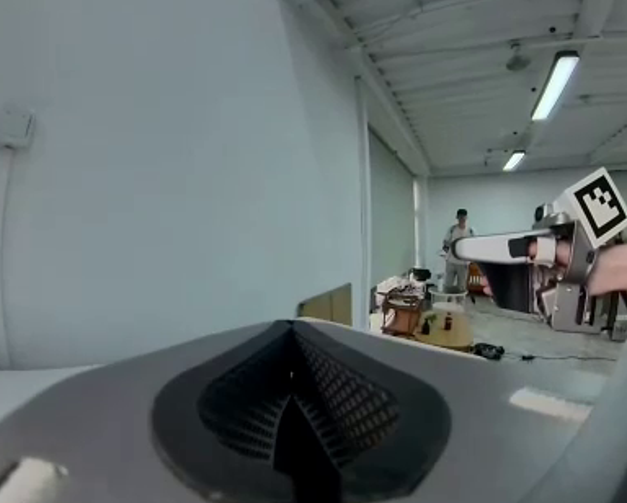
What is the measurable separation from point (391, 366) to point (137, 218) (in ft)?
2.303

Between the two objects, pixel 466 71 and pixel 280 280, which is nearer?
pixel 280 280

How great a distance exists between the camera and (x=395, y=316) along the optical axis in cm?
245.2

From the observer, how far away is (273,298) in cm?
106.5

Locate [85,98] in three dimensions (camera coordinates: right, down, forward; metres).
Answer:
(-0.571, -0.354, 0.379)

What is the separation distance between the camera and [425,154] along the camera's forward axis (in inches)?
166.52

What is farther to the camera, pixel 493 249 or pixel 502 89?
pixel 502 89

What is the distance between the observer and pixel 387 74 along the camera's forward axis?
205.0 cm

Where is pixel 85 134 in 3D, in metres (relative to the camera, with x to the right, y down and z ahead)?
(-0.560, -0.260, 0.405)

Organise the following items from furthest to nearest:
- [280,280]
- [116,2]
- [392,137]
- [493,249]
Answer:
[392,137] > [280,280] > [116,2] > [493,249]

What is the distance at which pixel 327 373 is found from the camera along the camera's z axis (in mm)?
88

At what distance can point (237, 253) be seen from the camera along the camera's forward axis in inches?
34.56

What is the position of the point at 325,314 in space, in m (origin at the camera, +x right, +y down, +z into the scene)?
(0.072, 0.365, 1.443)

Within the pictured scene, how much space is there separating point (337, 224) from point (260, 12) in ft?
4.193

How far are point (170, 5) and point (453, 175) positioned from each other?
214.51 inches

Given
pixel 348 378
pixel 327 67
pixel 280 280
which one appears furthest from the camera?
pixel 327 67

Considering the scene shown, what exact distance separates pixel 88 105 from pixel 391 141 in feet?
11.518

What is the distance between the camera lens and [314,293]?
134.9 centimetres

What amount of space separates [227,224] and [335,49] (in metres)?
1.647

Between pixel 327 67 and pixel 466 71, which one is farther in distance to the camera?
pixel 466 71

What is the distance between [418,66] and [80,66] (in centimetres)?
261.2

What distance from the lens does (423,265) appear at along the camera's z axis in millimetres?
4806

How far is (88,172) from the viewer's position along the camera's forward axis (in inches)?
17.07
